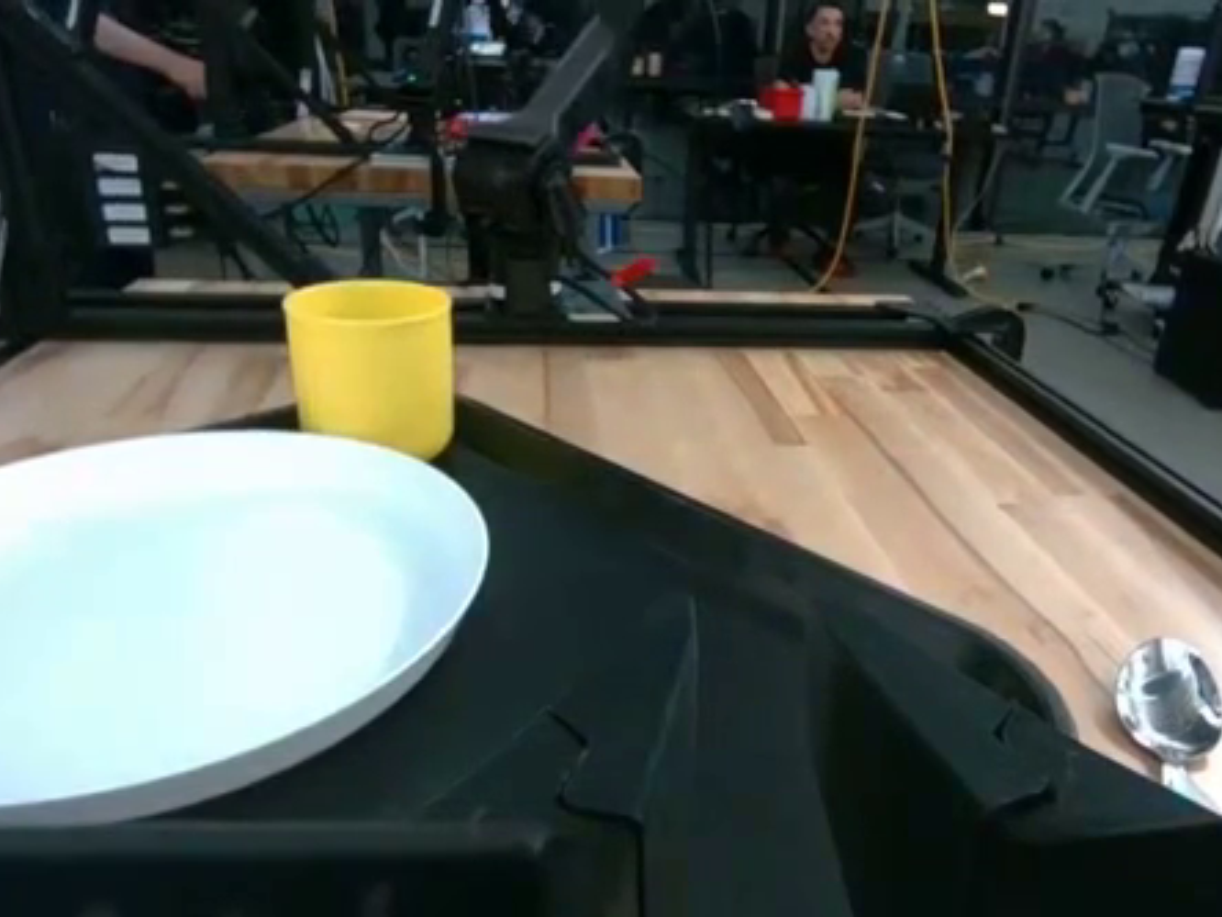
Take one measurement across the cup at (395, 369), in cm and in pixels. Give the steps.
Real size ≈ 8.5 cm
Edges: (290, 369), (452, 369)
Size in the image = 452 - 290 = 162 px
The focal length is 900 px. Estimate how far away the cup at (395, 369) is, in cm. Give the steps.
Depth = focal length * real size / size in the image = 900 * 8.5 / 162 = 47.2 cm
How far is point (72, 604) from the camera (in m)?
0.369
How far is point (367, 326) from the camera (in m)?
0.456
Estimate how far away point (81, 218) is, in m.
0.693
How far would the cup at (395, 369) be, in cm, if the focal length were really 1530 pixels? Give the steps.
Depth = focal length * real size / size in the image = 1530 * 8.5 / 162 = 80.3 cm
